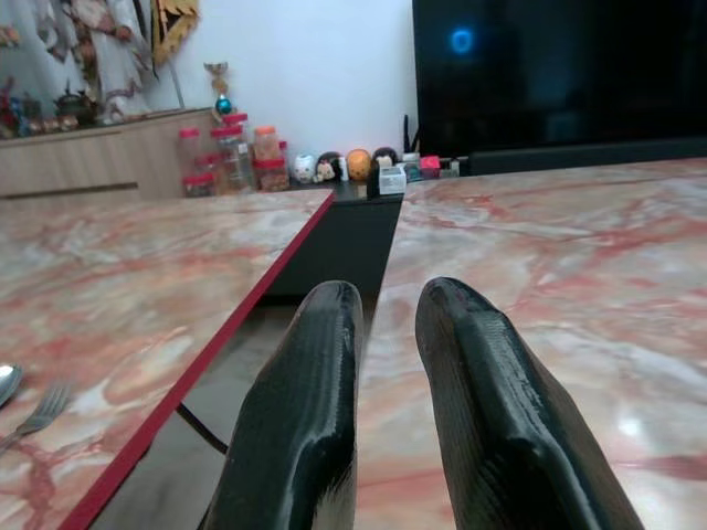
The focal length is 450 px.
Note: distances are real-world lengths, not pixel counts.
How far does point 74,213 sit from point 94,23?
0.872 meters

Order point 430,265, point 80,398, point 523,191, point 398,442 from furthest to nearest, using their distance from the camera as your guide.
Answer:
point 523,191 → point 430,265 → point 80,398 → point 398,442

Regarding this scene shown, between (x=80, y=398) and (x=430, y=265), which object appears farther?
(x=430, y=265)

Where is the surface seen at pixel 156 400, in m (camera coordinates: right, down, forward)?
(-0.160, 0.107, 0.360)

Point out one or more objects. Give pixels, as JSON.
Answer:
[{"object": "spoon", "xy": [8, 385]}]

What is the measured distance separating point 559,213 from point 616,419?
1.418ft

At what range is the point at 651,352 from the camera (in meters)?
0.334

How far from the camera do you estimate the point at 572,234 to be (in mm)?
571

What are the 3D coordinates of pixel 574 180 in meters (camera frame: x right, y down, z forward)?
(0.401, -0.157, 0.832)

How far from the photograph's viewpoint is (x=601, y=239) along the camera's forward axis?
54.3cm

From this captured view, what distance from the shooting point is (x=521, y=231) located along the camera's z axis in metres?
0.604

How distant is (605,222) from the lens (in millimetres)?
594

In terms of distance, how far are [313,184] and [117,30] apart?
0.851 m

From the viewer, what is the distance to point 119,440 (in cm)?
32.3

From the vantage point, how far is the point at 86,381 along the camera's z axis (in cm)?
39.6

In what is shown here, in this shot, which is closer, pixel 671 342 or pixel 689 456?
pixel 689 456

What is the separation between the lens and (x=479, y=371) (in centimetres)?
6.5

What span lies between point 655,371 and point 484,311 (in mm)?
307
